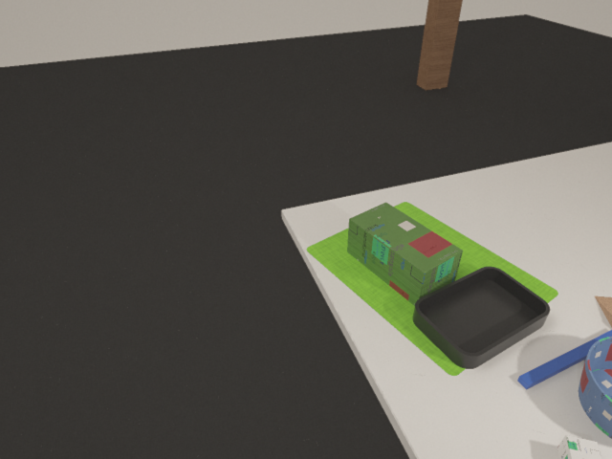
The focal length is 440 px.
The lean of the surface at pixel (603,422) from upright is 10 degrees.
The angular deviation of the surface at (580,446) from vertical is 90 degrees.
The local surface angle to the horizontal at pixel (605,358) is 80 degrees.
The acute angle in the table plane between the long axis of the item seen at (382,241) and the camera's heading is 35 degrees.
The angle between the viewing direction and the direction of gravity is 53 degrees.
